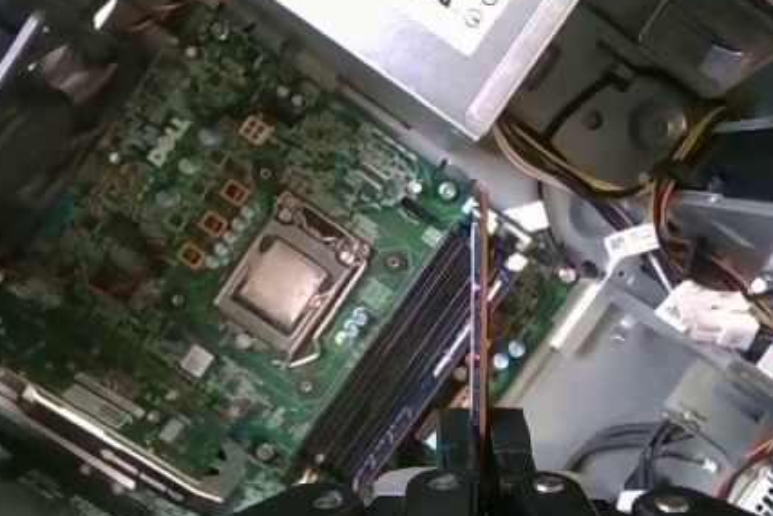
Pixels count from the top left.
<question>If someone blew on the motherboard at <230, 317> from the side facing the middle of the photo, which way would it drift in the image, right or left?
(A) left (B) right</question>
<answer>A</answer>
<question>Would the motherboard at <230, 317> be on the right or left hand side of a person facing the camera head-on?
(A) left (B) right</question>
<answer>B</answer>
